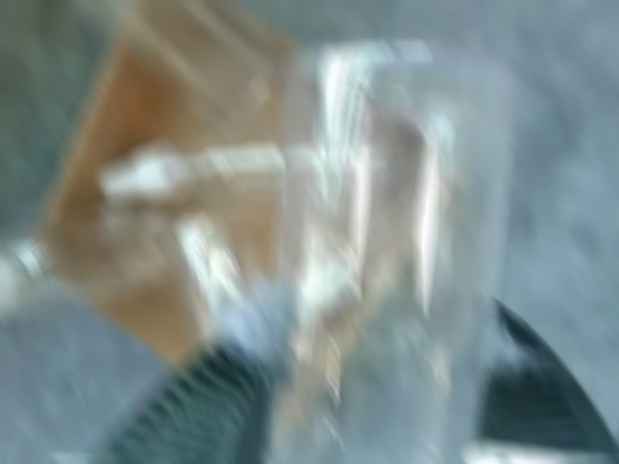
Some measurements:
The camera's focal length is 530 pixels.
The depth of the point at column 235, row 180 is 0.264 metres.
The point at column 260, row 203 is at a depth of 0.263 metres.
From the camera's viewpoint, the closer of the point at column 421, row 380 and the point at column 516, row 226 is the point at column 421, row 380.
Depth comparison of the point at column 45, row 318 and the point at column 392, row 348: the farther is the point at column 45, row 318.
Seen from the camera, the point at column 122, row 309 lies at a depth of 0.261 metres.
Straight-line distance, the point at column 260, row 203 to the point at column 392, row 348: 0.162 metres.
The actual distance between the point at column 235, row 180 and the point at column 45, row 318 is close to 0.150 metres.
